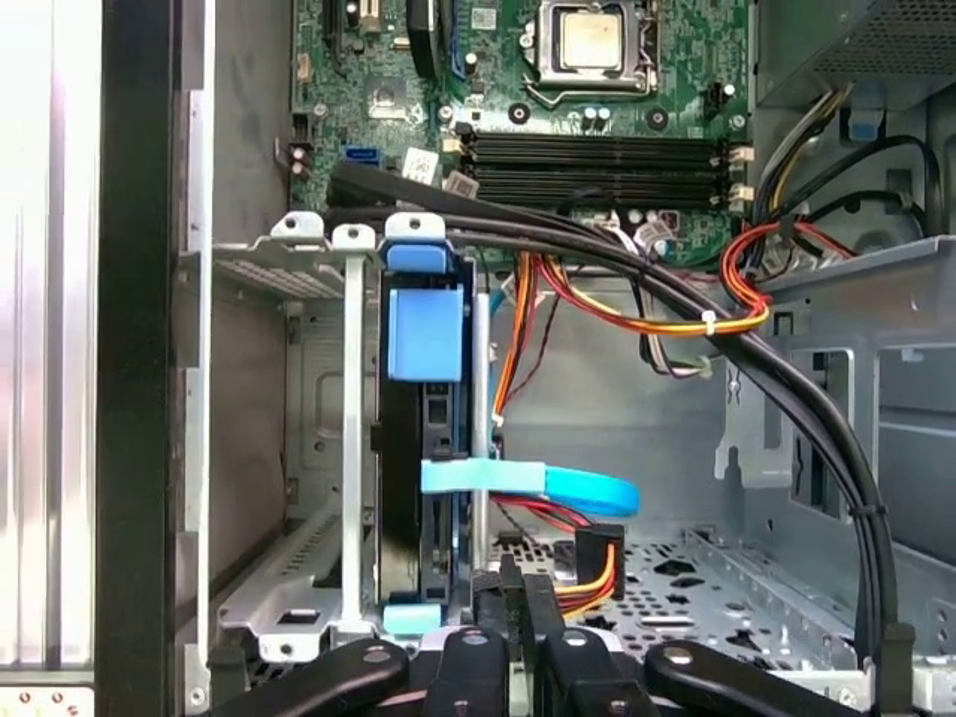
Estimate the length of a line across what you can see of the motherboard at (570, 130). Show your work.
Real size ≈ 24.3 cm
Edge pixels: (295, 127), (747, 133)
Apparent size = √((747 - 295)² + (133 - 127)²) = 452 px
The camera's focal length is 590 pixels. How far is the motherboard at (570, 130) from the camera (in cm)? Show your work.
Distance from the camera = focal length × real size / apparent size = 590 × 24.3 / 452 = 31.7 cm
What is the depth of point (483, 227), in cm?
24.4
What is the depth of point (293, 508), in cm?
32.3
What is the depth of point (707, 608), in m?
0.237
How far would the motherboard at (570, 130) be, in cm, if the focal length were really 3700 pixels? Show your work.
Distance from the camera = focal length × real size / apparent size = 3700 × 24.3 / 452 = 198.9 cm
